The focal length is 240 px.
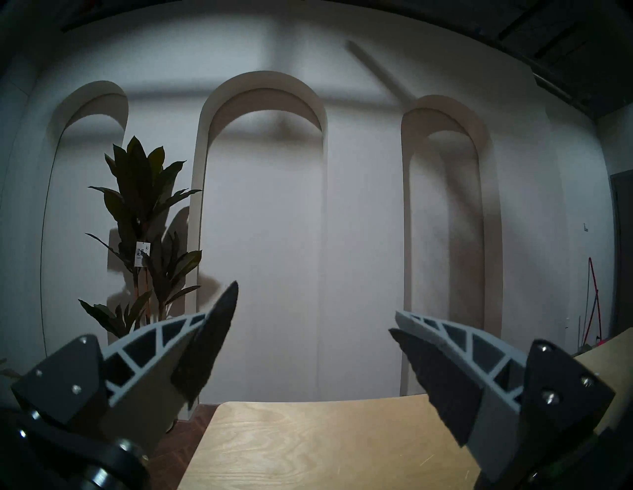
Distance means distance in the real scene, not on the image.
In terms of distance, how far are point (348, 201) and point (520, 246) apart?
136.3 centimetres

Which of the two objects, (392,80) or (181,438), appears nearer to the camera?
(181,438)

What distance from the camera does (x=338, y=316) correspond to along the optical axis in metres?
1.405

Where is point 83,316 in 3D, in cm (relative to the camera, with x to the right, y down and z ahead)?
(-157.2, 49.3, 136.7)

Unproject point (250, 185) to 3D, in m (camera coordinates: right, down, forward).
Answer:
(-0.421, -0.397, 1.585)

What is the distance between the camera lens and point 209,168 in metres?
1.560

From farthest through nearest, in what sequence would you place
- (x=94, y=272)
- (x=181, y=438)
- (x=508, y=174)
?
(x=508, y=174) > (x=94, y=272) > (x=181, y=438)

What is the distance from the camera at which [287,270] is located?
157.4cm

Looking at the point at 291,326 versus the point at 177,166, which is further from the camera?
the point at 291,326

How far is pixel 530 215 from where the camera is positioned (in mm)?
1635

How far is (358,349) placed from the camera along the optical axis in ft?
4.607

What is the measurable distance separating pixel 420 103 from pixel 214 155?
5.008 feet

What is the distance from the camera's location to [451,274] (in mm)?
1716

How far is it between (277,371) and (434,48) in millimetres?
2714

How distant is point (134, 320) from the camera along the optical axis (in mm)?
1070

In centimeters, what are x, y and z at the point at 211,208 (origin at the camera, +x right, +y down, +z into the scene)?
(-66.6, -23.9, 154.6)

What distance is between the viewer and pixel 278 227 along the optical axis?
62.49 inches

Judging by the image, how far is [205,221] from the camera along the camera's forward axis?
1.536 m

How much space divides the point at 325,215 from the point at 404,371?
121.6 centimetres

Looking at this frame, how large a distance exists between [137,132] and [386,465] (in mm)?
1867

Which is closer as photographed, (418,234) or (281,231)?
(281,231)

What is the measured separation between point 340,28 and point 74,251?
98.07 inches

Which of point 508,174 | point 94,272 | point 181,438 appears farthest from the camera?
point 508,174
